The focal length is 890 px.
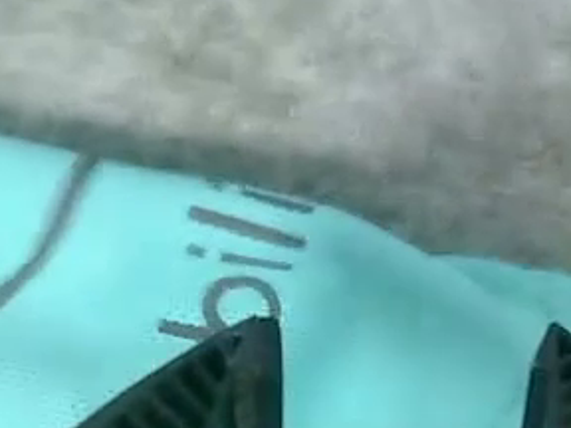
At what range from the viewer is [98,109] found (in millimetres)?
150

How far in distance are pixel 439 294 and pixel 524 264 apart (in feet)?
0.080

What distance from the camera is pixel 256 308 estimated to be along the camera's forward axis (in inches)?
5.36

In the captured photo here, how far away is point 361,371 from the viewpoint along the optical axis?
0.141m

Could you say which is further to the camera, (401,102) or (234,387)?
(401,102)

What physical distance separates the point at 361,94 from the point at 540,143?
1.29 inches

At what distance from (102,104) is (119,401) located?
2.32 inches

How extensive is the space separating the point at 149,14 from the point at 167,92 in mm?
13

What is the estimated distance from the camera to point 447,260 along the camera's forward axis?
155 millimetres

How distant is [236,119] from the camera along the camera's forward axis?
151 millimetres

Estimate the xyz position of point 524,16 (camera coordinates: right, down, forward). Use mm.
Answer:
(40, -33, 149)

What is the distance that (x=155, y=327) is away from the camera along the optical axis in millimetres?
134

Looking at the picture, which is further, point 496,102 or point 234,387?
point 496,102

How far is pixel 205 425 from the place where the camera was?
0.108m

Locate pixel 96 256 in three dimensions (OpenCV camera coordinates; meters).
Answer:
(-0.028, 0.006, 0.133)

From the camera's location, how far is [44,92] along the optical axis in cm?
14.9

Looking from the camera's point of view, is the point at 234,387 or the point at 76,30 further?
the point at 76,30

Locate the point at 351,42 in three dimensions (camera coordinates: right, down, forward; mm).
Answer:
(11, -29, 149)

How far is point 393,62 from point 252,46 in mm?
24

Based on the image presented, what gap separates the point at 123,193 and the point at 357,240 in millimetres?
36

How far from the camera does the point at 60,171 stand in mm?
134
